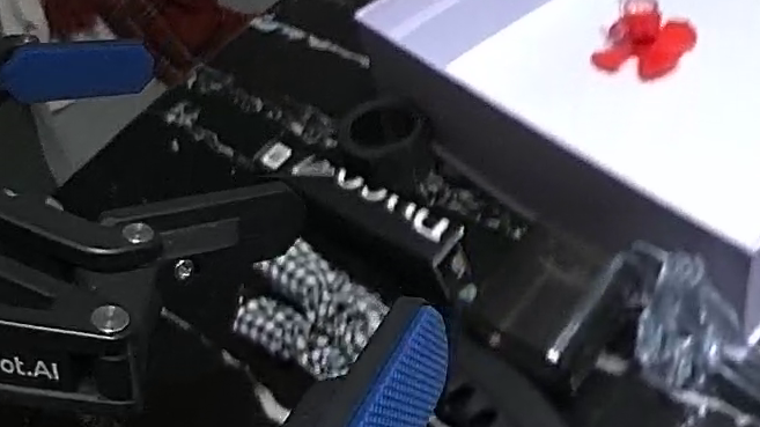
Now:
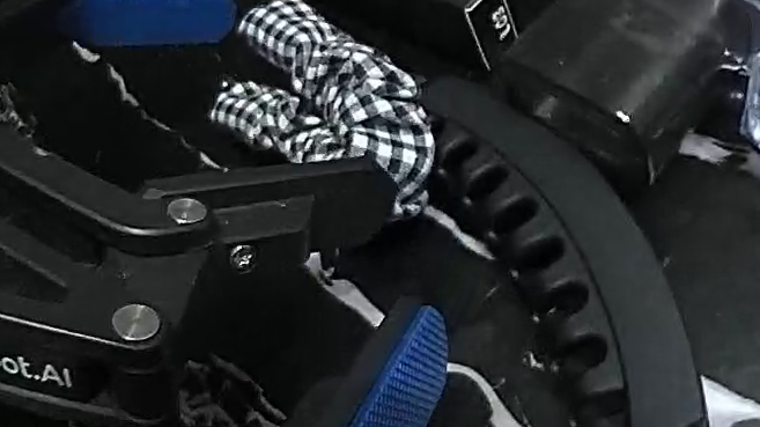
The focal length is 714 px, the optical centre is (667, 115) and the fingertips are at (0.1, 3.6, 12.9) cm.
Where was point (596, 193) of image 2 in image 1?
[534, 401]
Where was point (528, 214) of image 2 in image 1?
[491, 417]
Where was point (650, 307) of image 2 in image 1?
out of view
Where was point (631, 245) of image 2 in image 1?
out of view
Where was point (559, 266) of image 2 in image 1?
out of view
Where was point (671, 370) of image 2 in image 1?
out of view
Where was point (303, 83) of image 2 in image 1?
[316, 316]
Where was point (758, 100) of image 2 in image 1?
[644, 339]
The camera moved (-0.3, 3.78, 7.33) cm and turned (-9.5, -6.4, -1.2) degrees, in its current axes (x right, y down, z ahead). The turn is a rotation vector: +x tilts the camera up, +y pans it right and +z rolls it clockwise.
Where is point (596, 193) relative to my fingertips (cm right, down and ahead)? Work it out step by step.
Match in image 1: (534, 401)
Lens distortion: too large to triangulate
Estimated depth ≈ 15.3 cm
Right of the camera = (x − centre x) × depth ÷ focal length = (596 − 667) × 15.3 ÷ 714 = -1.5 cm
Down from the camera = (y − centre y) × depth ÷ focal length = (193 − 115) × 15.3 ÷ 714 = 1.7 cm
From the fingertips = (right, down, depth) − fingertips = (-1.5, 1.7, 15.3) − (0.1, 3.6, 12.9) = (-1.6, -1.9, 2.4) cm
Would the fingertips close on that exact spot? no
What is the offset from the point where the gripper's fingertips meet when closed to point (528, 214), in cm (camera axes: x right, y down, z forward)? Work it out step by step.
Match in image 1: (491, 417)
Lens distortion: too large to triangulate
Estimated depth ≈ 15.6 cm
Right of the camera = (x − centre x) × depth ÷ focal length = (528 − 667) × 15.6 ÷ 714 = -3.0 cm
Down from the camera = (y − centre y) × depth ÷ focal length = (214 − 115) × 15.6 ÷ 714 = 2.2 cm
From the fingertips = (right, down, depth) − fingertips = (-3.0, 2.2, 15.6) − (0.1, 3.6, 12.9) = (-3.1, -1.4, 2.7) cm
Would the fingertips close on that exact spot? no
